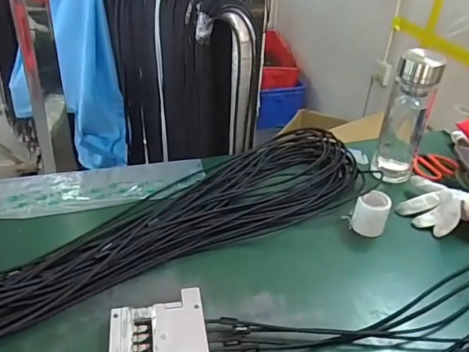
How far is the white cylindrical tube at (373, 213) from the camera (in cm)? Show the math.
Endpoints: (378, 190), (363, 236)
True size ≈ 6.9 cm
Apparent size = sqrt((378 - 363)^2 + (236 - 190)^2) = 48 px
Focal length ≈ 450 px
Depth = focal length * true size / apparent size = 450 * 6.9 / 48 = 64.7 cm
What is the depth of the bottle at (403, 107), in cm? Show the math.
Endpoints: (427, 50), (384, 181)
True size ≈ 21.8 cm
Apparent size = sqrt((427 - 384)^2 + (181 - 50)^2) = 138 px
Depth = focal length * true size / apparent size = 450 * 21.8 / 138 = 71.1 cm
